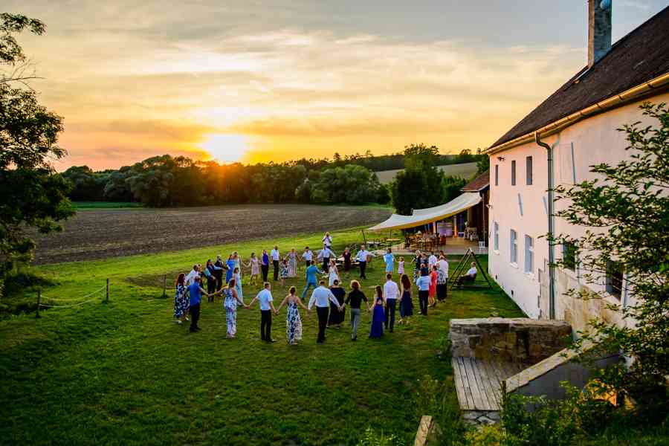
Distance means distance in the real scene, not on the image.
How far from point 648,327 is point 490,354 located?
5.89 m

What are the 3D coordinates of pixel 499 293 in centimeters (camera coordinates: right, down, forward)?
(603, 259, 1722)

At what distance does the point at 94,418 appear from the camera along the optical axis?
7996mm

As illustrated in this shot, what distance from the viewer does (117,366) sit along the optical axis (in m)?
10.3

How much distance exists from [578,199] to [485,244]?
2466cm

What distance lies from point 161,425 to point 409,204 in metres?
38.0

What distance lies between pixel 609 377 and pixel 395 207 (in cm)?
4028

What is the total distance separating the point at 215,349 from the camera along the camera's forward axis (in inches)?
440

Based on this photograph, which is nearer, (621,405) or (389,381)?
(621,405)

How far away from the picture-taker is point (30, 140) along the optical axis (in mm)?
11898

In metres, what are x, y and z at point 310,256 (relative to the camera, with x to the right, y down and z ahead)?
(-1.05, 1.44, 20.55)

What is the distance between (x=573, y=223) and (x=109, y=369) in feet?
31.1

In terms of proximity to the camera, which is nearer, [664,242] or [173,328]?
[664,242]

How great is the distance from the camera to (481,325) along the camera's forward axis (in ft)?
33.0

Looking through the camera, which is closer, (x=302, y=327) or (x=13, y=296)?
(x=302, y=327)

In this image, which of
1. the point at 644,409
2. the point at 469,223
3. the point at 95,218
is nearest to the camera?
the point at 644,409

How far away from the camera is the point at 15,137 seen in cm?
1168

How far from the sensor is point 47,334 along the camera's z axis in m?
11.9

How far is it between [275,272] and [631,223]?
1680 centimetres

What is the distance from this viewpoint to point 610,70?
37.5 ft

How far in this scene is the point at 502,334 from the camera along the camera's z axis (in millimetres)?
9898

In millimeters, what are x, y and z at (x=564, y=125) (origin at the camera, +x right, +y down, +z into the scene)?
(5114, -2156, 10492)

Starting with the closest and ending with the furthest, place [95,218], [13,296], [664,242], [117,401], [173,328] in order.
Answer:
1. [664,242]
2. [117,401]
3. [173,328]
4. [13,296]
5. [95,218]
